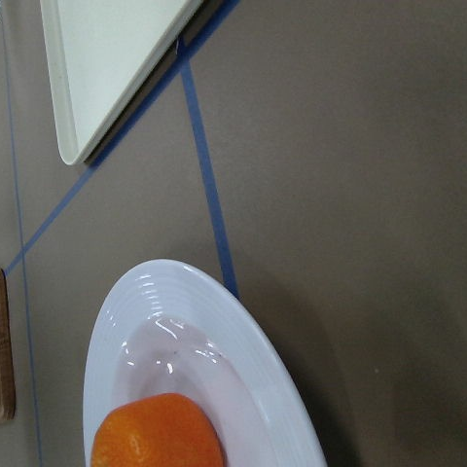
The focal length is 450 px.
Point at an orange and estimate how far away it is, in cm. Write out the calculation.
Position in the image: (161, 430)
Opposite edges: (97, 430), (214, 430)
Apparent size = 214 − 97 = 117 px
Physical size ≈ 6.0 cm
Depth = focal length × physical size / apparent size = 450 × 6.0 / 117 = 23.1 cm
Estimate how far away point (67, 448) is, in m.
0.453
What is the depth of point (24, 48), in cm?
57.4
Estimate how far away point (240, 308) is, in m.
0.181
